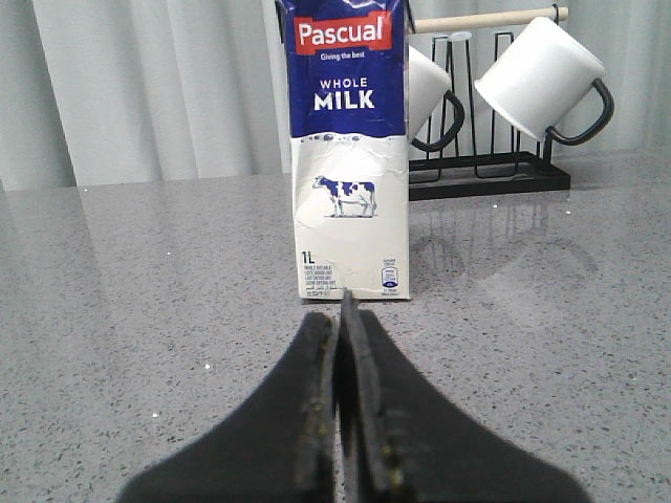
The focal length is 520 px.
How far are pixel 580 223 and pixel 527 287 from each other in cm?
14.1

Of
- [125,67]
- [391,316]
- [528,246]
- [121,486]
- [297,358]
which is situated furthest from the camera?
[125,67]

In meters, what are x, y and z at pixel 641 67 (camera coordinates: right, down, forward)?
(0.391, -0.209, 0.668)

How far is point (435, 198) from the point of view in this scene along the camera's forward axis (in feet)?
1.836

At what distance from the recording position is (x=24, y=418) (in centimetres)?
26.2

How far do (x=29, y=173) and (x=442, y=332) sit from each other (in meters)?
0.667

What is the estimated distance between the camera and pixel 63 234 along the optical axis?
0.538 meters

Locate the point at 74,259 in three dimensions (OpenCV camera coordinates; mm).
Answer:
(-235, 26, 468)

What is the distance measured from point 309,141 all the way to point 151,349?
0.520 feet

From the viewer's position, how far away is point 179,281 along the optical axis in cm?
40.7

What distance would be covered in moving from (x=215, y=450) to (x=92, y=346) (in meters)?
0.301

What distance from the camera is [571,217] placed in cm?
47.5

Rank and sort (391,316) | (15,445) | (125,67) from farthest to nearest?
(125,67) > (391,316) > (15,445)

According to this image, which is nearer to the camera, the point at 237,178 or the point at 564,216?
the point at 564,216

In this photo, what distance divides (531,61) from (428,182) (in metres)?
0.160

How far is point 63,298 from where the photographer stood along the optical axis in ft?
1.293

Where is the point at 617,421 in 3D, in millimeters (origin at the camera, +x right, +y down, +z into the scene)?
(124, 84, 230)

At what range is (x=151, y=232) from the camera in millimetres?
525

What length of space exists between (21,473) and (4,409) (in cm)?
5.7

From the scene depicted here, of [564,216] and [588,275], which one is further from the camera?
[564,216]

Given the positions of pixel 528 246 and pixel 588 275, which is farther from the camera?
pixel 528 246

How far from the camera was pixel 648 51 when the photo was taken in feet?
2.170

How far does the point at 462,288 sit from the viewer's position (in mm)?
358
